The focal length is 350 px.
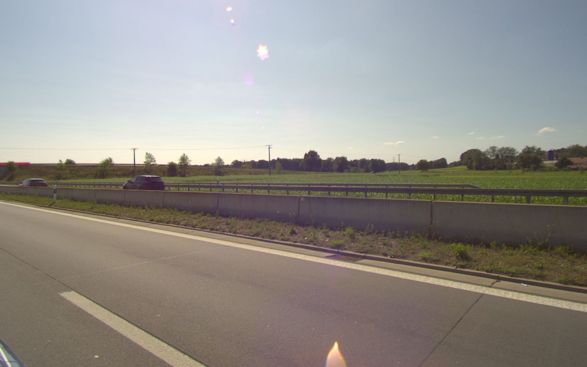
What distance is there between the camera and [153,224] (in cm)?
1155

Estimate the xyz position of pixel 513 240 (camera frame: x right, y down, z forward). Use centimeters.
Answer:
(391, 98, 647)

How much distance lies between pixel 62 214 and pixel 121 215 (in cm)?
343

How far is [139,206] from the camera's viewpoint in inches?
588

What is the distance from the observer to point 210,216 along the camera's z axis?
37.4 ft

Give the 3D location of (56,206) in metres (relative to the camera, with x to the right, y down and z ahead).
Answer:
(-13.27, 1.27, 18.78)

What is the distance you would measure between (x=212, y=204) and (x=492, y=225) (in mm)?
8324

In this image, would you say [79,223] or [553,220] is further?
[79,223]

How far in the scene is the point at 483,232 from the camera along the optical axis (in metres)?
6.79

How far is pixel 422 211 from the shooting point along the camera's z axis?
7.56m

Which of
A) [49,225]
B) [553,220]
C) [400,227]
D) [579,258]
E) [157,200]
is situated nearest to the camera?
[579,258]

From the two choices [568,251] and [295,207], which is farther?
[295,207]

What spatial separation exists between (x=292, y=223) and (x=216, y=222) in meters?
3.09

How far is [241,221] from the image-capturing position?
10.1 meters

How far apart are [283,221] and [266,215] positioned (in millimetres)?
754

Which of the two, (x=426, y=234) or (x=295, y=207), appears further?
(x=295, y=207)

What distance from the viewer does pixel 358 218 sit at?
8.48m

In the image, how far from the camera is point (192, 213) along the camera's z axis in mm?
12102

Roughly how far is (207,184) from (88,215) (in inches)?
694

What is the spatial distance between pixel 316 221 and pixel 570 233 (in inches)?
197

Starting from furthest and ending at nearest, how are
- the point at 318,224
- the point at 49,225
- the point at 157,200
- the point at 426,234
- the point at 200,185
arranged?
1. the point at 200,185
2. the point at 157,200
3. the point at 49,225
4. the point at 318,224
5. the point at 426,234

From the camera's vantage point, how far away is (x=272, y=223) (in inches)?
379

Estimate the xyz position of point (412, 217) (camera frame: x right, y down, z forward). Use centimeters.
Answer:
(256, 71, 769)
